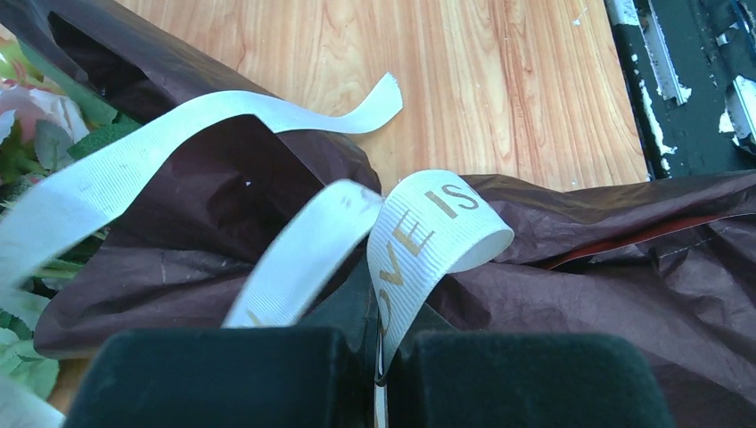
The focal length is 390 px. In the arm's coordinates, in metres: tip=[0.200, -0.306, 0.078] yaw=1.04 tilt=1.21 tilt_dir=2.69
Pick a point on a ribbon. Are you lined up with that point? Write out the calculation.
Ribbon: pixel (419, 231)
Going straight down, the gripper lands at: (383, 265)
Error right in the image ≈ 0.022 m
Error up in the image ≈ -0.008 m (measured in the arm's xy plane; from this camera angle, the point appears above the landing spot)
Image right, in the arm's axes = (cos(yaw), sin(yaw)) = (cos(1.04), sin(1.04)) = (0.506, 0.862)
Image up, in the arm's axes = (-sin(yaw), cos(yaw)) = (-0.862, 0.506)
Move = error right × image right + error up × image up = 0.022 × (0.506, 0.862) + (-0.008) × (-0.862, 0.506) = (0.018, 0.015) m
Goal = tip + move = (0.200, -0.306) + (0.018, 0.015) = (0.218, -0.291) m
Distance to move = √(0.018² + 0.015²) = 0.023 m
Lined up (within 0.02 m)? 0.023 ≥ 0.02, so no
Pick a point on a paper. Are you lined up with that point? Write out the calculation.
Paper: pixel (579, 285)
Going straight down, the gripper lands at: (383, 265)
Error right in the image ≈ 0.073 m
Error up in the image ≈ -0.007 m
Image right, in the arm's axes = (cos(yaw), sin(yaw)) = (cos(1.04), sin(1.04)) = (0.506, 0.862)
Image up, in the arm's axes = (-sin(yaw), cos(yaw)) = (-0.862, 0.506)
Move = error right × image right + error up × image up = 0.073 × (0.506, 0.862) + (-0.007) × (-0.862, 0.506) = (0.043, 0.059) m
Goal = tip + move = (0.200, -0.306) + (0.043, 0.059) = (0.243, -0.247) m
Distance to move = √(0.043² + 0.059²) = 0.073 m
Lined up (within 0.02 m)? 0.073 ≥ 0.02, so no
